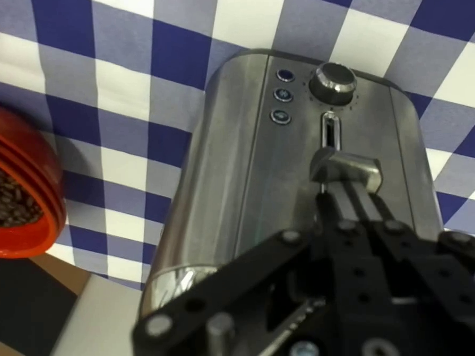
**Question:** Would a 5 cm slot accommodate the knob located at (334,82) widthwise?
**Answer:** Yes.

